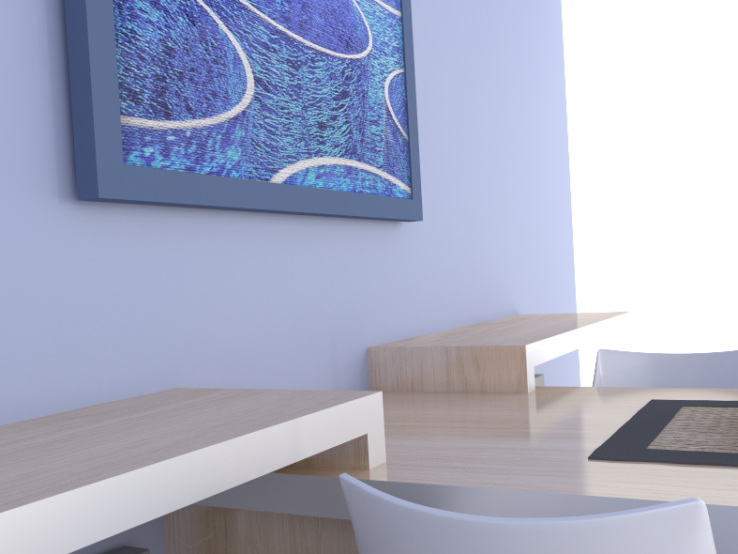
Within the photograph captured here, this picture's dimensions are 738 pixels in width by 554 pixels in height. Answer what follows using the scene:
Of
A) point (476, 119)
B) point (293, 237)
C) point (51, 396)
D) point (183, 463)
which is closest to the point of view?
point (183, 463)

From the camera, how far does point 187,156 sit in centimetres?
161

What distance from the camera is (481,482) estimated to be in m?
1.24

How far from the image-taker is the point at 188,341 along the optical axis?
169 cm

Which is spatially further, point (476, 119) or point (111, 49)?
point (476, 119)

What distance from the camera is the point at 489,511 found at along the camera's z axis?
3.96 feet

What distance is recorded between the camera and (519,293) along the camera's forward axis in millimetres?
3447

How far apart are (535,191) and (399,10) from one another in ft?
4.86

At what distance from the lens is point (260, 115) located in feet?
5.96

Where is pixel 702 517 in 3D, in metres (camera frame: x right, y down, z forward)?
(0.34, 0.25, 0.84)

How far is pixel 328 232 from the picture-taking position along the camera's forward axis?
85.4 inches

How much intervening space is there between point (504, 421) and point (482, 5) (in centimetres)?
202

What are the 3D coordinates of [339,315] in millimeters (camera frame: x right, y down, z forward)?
(-76, 103, 2195)

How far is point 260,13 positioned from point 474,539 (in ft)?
4.33

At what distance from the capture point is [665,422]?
5.22 feet

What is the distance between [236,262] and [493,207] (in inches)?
63.7

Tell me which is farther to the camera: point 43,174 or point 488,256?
point 488,256

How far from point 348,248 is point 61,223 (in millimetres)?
942

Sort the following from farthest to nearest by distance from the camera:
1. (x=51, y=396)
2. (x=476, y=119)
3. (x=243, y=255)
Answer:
1. (x=476, y=119)
2. (x=243, y=255)
3. (x=51, y=396)

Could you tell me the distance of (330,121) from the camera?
6.79 feet

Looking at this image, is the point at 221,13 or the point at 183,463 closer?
the point at 183,463

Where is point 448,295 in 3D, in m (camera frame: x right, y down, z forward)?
(0.27, 0.06, 2.82)

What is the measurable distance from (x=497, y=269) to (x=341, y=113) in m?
1.31
